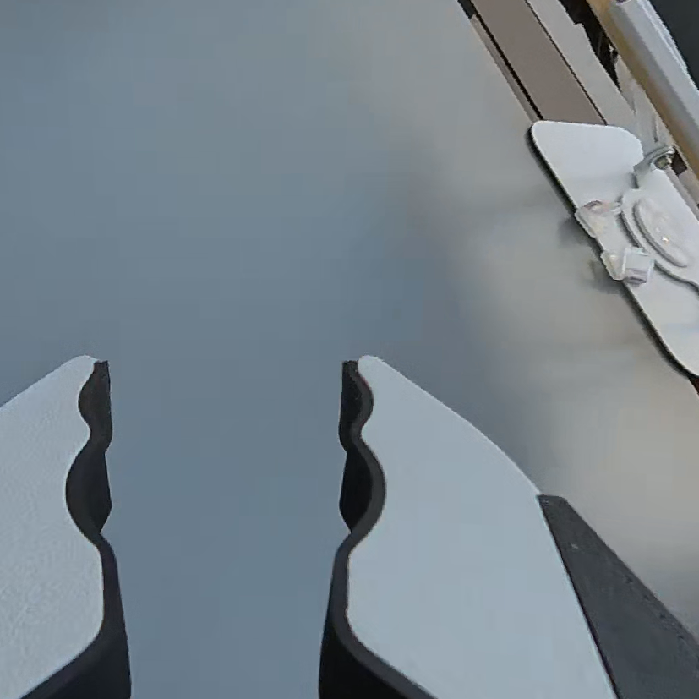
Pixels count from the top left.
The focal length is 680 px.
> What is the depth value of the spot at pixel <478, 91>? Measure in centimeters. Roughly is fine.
about 55 centimeters
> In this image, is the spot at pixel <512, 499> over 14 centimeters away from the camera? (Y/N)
N
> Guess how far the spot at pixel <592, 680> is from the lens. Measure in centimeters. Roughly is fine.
about 7 centimeters
